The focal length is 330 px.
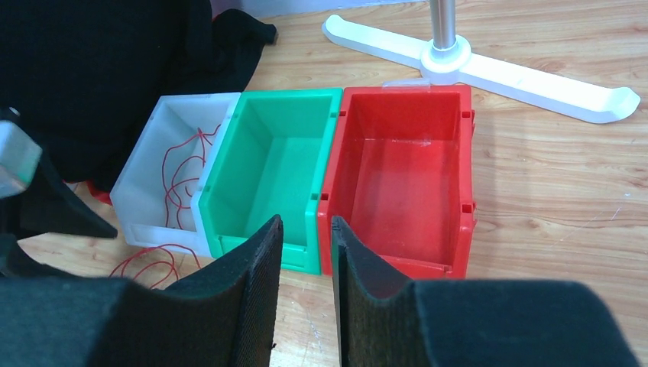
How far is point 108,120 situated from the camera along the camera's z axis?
1.313ft

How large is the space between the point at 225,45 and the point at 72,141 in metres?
0.26

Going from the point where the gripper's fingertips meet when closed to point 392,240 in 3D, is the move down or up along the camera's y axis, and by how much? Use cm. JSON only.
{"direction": "down", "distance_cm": 3.9}

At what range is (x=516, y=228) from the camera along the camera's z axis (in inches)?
11.91

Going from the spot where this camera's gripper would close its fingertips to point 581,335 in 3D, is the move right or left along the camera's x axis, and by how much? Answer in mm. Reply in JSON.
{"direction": "right", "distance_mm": 30}

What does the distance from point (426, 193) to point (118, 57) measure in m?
0.39

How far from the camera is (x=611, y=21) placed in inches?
14.78

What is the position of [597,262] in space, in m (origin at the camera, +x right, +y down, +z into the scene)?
(0.232, 0.068, 0.273)

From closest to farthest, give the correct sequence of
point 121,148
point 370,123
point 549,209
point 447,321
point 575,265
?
point 447,321, point 575,265, point 549,209, point 370,123, point 121,148

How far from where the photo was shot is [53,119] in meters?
0.34

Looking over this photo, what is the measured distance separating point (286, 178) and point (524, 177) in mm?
253

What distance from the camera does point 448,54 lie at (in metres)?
0.37

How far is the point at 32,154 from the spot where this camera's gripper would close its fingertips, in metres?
0.19

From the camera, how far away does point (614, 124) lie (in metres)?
0.32

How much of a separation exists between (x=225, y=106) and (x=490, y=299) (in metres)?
0.39

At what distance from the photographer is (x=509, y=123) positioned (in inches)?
13.86

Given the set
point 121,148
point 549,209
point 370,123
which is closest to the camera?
point 549,209

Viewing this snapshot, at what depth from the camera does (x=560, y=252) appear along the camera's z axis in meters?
0.28

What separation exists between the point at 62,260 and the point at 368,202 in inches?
16.51

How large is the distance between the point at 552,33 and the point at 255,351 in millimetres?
480

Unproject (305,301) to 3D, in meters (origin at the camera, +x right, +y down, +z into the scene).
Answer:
(-0.016, 0.119, 0.325)

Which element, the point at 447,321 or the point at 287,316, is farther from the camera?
the point at 287,316

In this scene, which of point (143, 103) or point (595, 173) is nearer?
point (595, 173)

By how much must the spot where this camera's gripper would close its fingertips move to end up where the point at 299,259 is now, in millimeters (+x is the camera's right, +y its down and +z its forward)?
(-14, 53, 156)

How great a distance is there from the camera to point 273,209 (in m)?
0.38

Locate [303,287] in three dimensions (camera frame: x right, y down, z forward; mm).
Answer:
(-18, 107, 332)

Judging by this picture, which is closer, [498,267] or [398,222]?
[498,267]
